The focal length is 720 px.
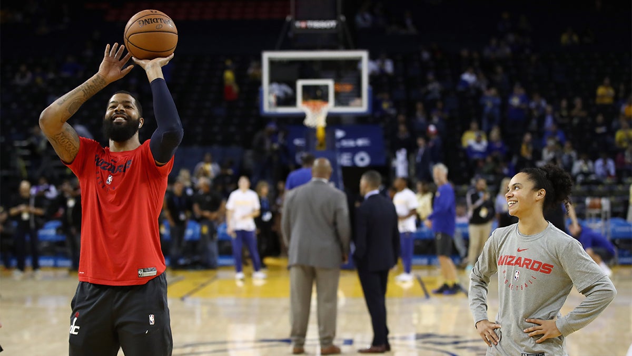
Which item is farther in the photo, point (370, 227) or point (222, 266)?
point (222, 266)

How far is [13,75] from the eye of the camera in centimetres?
2191

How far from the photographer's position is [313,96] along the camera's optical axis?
558 inches

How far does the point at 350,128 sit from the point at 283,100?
2.80 metres

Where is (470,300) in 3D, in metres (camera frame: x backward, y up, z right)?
(-3.54, -0.61, 0.76)

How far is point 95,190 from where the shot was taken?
3.35 m

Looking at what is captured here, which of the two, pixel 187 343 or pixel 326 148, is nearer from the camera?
pixel 187 343

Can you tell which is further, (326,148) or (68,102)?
(326,148)

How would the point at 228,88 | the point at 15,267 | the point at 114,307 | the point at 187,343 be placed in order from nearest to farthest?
the point at 114,307 → the point at 187,343 → the point at 15,267 → the point at 228,88

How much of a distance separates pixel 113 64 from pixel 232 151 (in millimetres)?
14918

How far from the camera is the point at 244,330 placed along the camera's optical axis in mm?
7805

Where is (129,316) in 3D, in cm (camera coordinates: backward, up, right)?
(-319, -62, -83)

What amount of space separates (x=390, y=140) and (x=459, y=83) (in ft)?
13.4

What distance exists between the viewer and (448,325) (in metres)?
8.08

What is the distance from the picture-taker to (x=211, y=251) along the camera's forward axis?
1383 centimetres

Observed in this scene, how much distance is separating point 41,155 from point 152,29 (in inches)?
604

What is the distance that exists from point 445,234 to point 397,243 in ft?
10.6

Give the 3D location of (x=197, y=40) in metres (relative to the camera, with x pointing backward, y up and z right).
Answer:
(-23.78, 4.56, -3.94)

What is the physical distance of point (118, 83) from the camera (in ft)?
68.3

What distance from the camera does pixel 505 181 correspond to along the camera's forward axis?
10586 mm

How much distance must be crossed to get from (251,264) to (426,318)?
6.69m

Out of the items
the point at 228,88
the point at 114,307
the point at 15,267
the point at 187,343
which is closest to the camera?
the point at 114,307

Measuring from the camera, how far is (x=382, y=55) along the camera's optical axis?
20.6 m
